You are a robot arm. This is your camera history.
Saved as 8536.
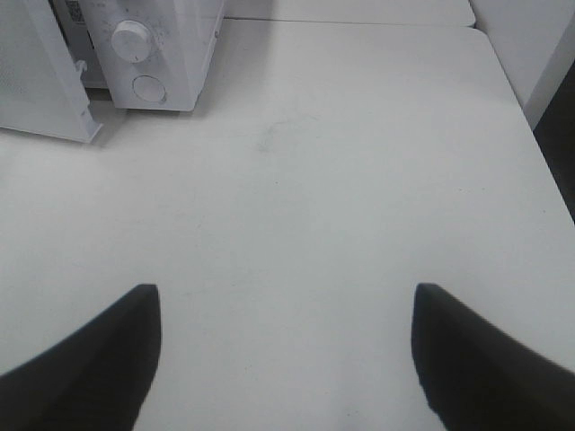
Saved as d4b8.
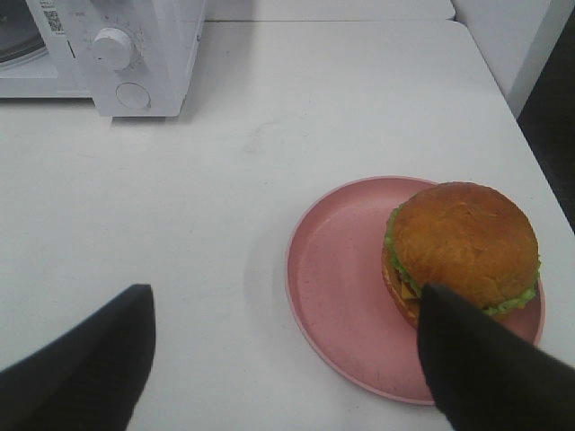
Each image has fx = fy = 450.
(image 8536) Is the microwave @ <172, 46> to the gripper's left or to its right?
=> Left
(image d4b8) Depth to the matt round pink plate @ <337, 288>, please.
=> Approximately 38.0 cm
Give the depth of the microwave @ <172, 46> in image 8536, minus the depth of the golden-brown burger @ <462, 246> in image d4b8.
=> 16.1 cm
